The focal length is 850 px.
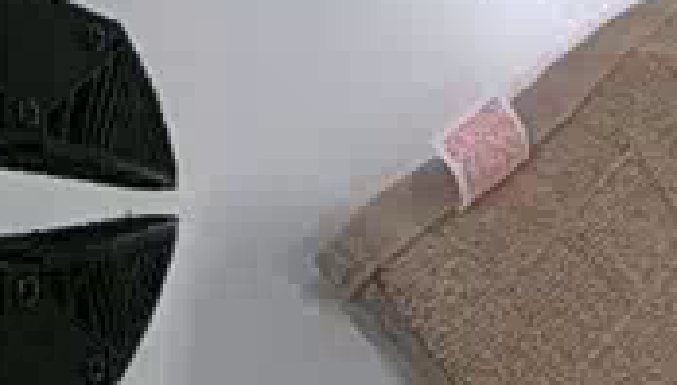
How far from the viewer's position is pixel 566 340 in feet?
0.721

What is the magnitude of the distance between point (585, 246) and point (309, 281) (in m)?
0.078

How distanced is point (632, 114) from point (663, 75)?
0.77 inches

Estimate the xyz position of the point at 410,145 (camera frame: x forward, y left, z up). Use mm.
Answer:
(246, -22, 14)

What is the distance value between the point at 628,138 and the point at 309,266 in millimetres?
104

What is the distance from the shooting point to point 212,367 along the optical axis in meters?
0.218

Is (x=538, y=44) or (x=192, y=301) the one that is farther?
(x=538, y=44)

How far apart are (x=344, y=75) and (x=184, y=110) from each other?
4.8 centimetres

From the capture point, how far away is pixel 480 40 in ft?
0.868

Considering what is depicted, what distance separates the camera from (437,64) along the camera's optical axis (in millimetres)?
260

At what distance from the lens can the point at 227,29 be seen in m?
0.265

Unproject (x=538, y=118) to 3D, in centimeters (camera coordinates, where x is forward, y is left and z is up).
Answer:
(25.1, -6.1, 2.2)

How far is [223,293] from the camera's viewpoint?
0.744ft

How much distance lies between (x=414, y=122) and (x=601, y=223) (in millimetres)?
62

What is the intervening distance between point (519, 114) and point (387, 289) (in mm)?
69

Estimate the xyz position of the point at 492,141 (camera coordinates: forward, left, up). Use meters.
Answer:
(0.237, -0.044, 0.014)

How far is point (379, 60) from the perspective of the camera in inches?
10.24

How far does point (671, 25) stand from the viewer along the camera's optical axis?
0.268 m

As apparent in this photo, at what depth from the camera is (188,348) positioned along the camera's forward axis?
8.66 inches
